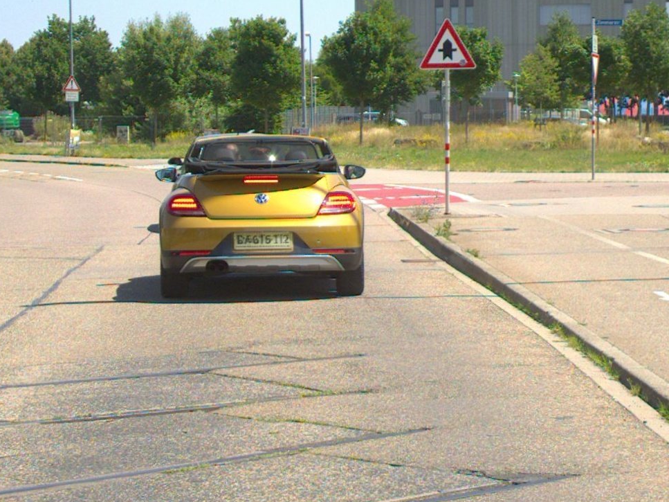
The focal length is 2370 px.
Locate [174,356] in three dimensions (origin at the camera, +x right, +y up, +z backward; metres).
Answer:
(-1.07, -0.70, -15.89)

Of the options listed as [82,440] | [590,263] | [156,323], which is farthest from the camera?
[590,263]

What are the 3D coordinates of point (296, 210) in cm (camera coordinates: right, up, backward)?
(-32, 33, -1976)

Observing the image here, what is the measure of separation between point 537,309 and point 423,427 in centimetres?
723

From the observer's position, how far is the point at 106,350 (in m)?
16.3

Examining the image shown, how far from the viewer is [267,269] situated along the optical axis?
64.6 feet

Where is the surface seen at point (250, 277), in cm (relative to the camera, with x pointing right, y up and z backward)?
(-70, -22, -1998)

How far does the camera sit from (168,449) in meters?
11.4

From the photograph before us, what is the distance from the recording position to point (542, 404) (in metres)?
12.9

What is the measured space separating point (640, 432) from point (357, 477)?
186cm

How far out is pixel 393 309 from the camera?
19537mm

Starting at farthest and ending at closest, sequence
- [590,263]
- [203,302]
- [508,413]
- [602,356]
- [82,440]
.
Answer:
1. [590,263]
2. [203,302]
3. [602,356]
4. [508,413]
5. [82,440]

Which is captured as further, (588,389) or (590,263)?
(590,263)

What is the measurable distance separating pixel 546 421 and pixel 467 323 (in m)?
6.06

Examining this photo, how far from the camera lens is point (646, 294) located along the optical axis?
63.0ft

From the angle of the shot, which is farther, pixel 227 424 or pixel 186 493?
pixel 227 424

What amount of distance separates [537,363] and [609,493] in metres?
5.00

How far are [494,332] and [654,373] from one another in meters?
3.46

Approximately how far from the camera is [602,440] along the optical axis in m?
11.4

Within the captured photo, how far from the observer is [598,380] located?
13.9m

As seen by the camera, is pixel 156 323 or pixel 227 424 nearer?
pixel 227 424

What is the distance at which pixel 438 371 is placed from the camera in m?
14.3

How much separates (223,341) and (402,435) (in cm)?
516
